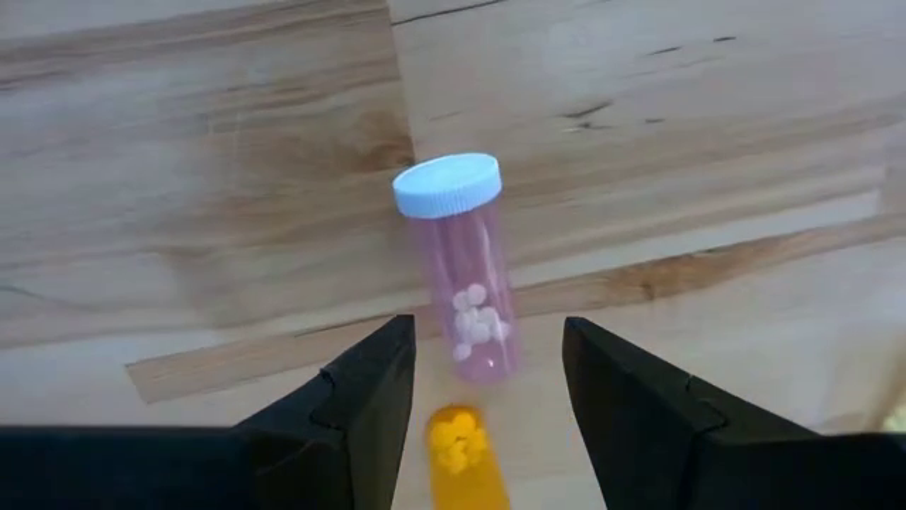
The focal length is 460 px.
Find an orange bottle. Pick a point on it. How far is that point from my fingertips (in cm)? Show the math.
Where the fingertips would meet: pixel (498, 338), depth ≈ 11.0 cm
Orange bottle: pixel (463, 456), depth ≈ 15.1 cm
Forward = object depth − fingertip depth = 15.1 − 11.0 = 4.1 cm
Right of the fingertips ≈ -0.8 cm
Down from the fingertips ≈ 4.7 cm
Total distance = √(forward² + right² + down²) = √(4.1² + (-0.8)² + 4.7²) = 6.3 cm
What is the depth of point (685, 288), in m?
0.16
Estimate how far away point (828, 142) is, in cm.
14.2
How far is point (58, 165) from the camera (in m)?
0.11
